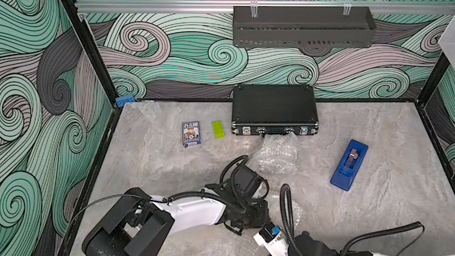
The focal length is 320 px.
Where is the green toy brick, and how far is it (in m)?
(219, 128), 1.139 m
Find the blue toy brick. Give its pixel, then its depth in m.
(121, 101), 1.246 m
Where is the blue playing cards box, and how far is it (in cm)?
(191, 131), 112.0 cm
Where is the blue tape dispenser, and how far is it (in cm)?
(352, 158), 99.8 cm
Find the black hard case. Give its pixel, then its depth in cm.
(263, 109), 114.6 cm
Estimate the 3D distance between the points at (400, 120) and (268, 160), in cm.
54.7
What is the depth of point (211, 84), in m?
1.221
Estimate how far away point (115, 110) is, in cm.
126.4
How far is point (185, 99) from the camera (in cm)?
127.0
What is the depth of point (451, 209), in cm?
95.4
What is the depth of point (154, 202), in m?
0.518
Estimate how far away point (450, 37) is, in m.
0.997
